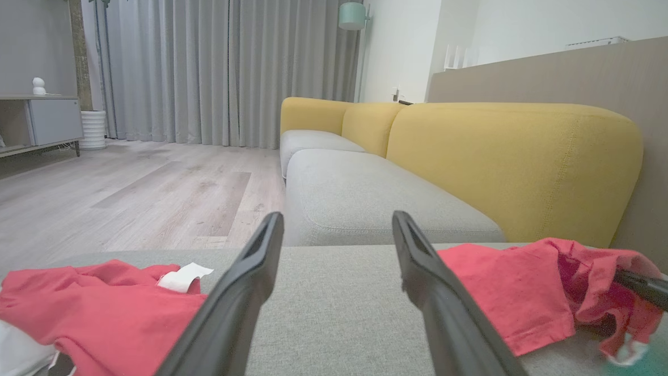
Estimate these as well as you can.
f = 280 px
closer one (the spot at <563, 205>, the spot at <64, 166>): The spot at <563, 205>.
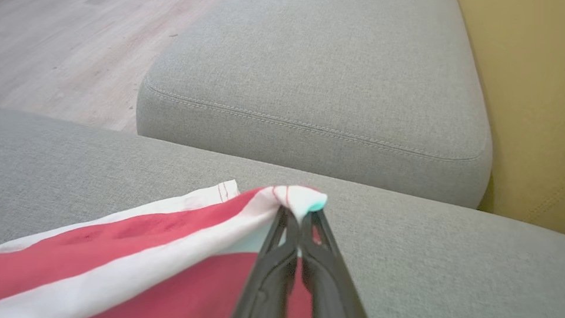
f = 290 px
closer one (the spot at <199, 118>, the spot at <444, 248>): The spot at <444, 248>.
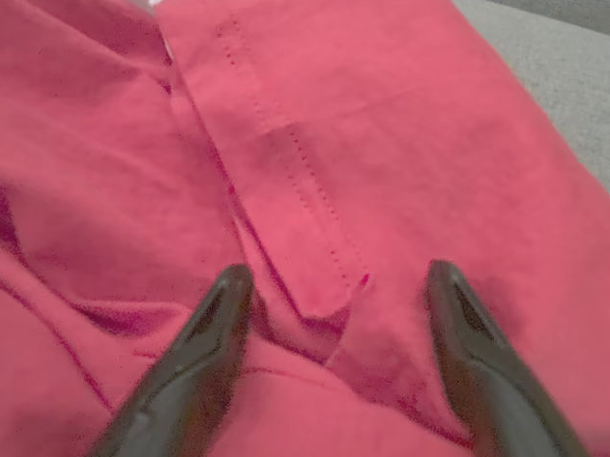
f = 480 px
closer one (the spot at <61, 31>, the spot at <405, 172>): The spot at <405, 172>.
